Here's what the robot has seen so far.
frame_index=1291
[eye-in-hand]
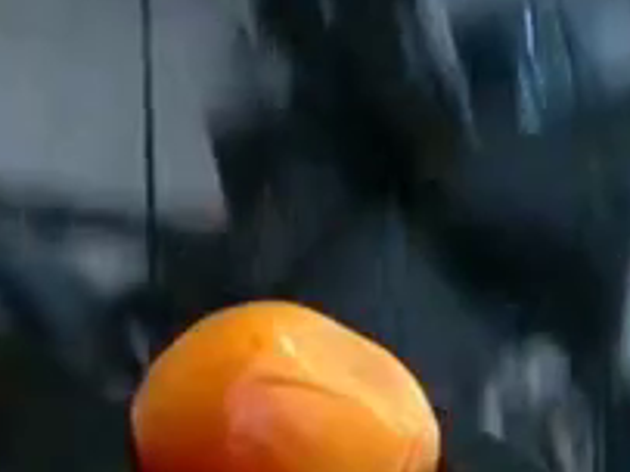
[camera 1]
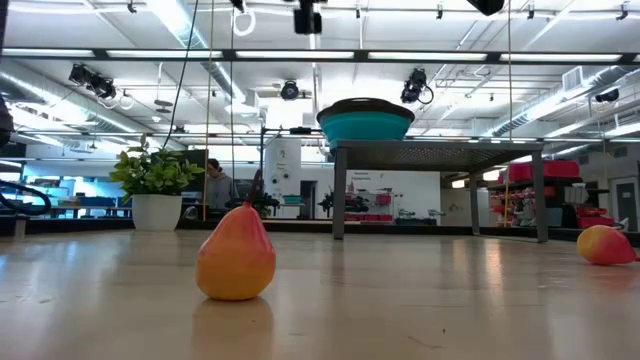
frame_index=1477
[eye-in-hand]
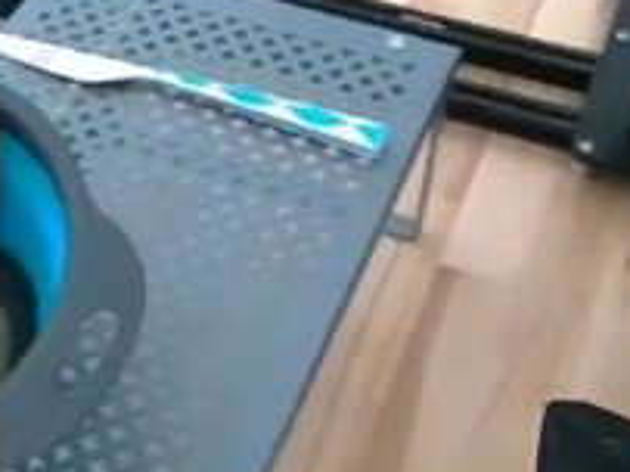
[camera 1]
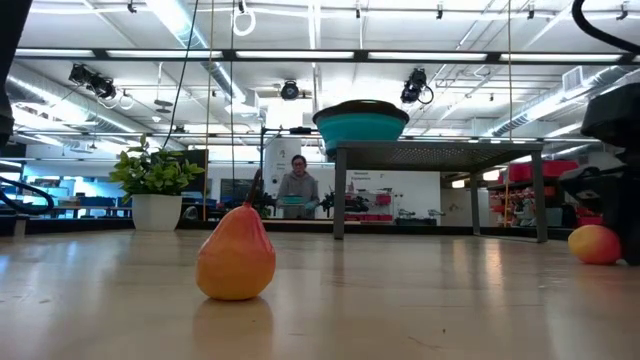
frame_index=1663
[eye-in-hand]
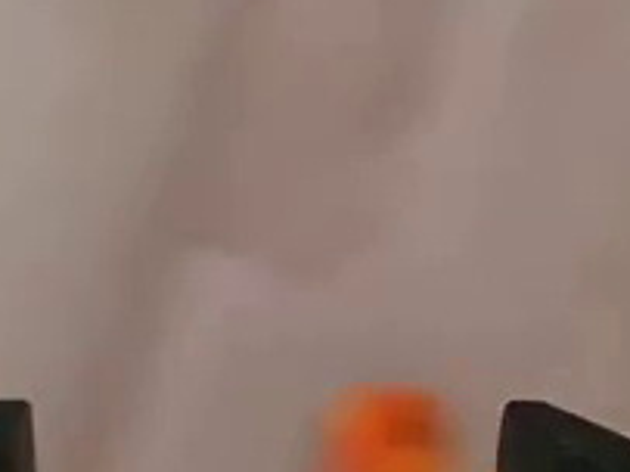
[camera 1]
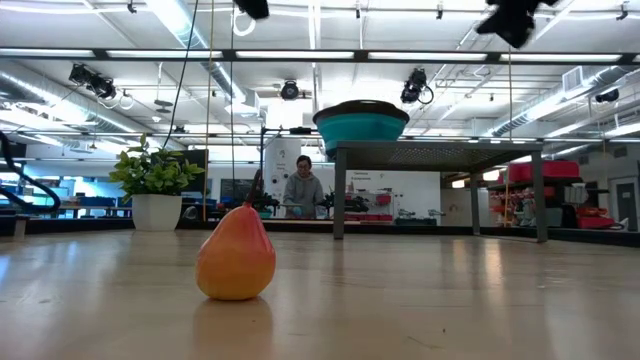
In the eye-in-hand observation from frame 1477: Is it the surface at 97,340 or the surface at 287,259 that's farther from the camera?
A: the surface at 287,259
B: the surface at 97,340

A

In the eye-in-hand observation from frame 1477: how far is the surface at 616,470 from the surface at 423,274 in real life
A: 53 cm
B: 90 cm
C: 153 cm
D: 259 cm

A

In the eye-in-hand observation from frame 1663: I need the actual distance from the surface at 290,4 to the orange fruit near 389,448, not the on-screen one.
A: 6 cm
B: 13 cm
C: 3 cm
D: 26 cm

B

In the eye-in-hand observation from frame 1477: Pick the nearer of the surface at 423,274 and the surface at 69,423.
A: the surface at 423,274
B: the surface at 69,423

B

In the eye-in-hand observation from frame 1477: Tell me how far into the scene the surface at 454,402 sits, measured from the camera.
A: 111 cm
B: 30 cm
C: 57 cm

C

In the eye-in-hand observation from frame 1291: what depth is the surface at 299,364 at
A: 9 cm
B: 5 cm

A

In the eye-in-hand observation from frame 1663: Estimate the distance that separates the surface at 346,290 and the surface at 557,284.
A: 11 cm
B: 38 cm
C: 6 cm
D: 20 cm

C

